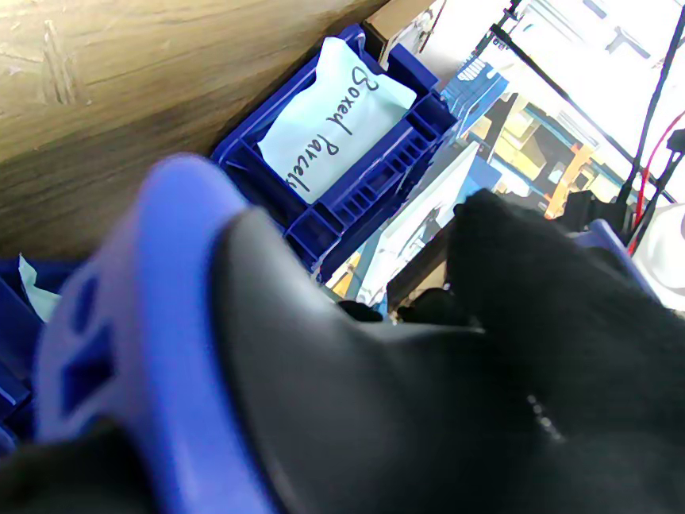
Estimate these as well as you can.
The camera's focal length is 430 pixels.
Q: How wide is the white paper tag seen at (x=344, y=112) where the fingers would close on it?
1: 12 cm
2: 8 cm
A: 2
Q: Need the white paper tag seen at (x=344, y=112)'s length.
1: 22 cm
2: 39 cm
3: 67 cm
4: 13 cm
A: 4
Q: Estimate depth: the white paper tag seen at (x=344, y=112).
1: 40 cm
2: 65 cm
A: 1
